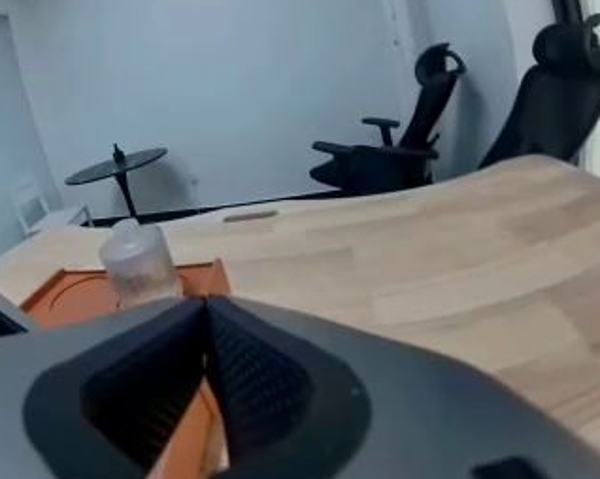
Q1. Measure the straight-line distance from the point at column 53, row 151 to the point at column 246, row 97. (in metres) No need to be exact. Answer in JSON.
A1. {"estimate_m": 1.9}

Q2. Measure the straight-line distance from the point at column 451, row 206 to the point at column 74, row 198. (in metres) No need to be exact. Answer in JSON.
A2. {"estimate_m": 2.9}

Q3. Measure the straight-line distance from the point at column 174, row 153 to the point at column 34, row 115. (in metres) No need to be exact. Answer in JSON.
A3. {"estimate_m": 1.5}

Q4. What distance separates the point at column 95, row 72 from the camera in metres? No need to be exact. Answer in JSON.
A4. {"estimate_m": 1.6}

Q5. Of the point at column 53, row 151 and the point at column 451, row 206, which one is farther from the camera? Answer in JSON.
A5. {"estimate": "point at column 53, row 151"}

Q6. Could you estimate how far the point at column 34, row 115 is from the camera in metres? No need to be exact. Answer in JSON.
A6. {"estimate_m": 1.6}

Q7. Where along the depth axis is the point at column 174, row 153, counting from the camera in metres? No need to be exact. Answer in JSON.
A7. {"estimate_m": 2.0}

